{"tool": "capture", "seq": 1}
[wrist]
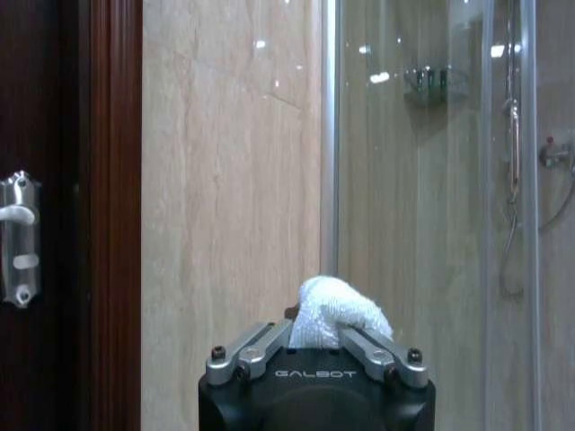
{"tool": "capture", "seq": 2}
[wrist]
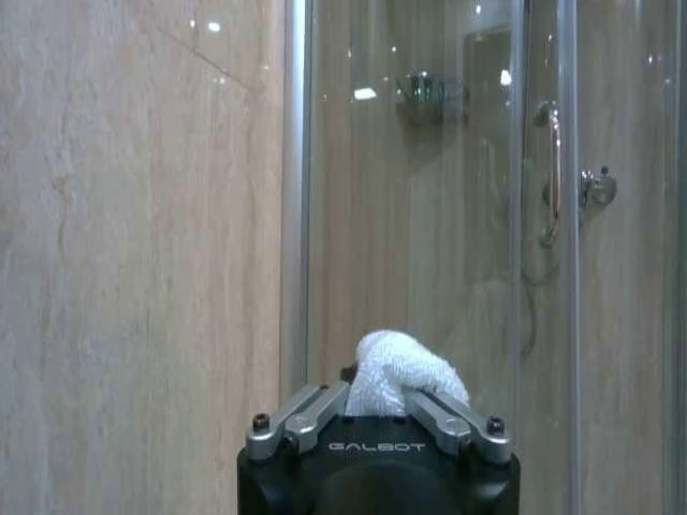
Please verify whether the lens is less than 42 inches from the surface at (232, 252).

Yes

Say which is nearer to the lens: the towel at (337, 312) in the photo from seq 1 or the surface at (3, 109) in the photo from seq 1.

The towel at (337, 312) in the photo from seq 1

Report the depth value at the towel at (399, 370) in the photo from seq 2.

6.0 inches

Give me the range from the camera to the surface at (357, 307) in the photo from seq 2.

24.0 inches

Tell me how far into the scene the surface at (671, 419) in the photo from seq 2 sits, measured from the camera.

41.6 inches

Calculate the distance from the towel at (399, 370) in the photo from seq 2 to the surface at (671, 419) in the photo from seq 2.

53.4 inches

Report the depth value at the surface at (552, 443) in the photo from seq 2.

19.6 inches

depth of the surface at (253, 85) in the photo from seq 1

25.1 inches

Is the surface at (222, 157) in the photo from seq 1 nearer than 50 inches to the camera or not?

Yes

